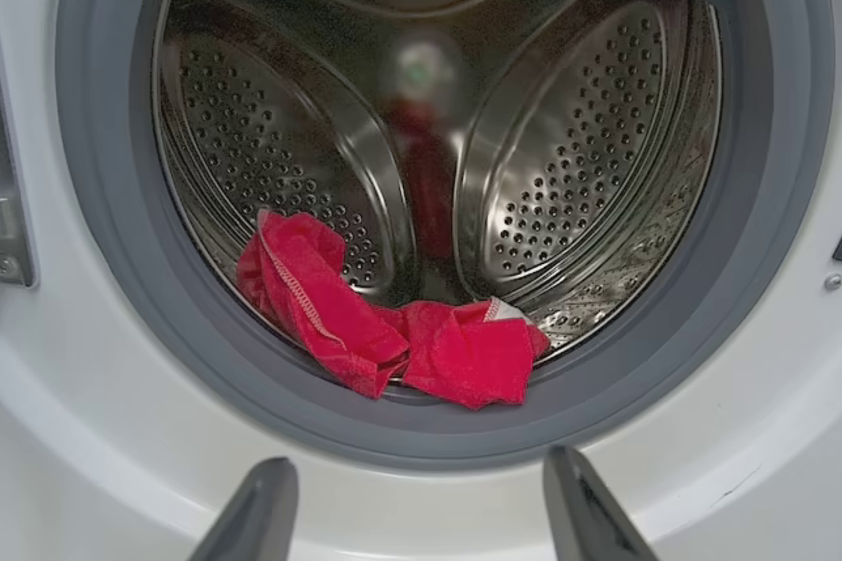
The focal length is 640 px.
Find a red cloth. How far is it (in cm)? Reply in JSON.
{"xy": [459, 349], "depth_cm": 38.8}
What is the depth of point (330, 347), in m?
0.38
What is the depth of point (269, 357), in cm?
35.0
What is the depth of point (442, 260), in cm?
66.2
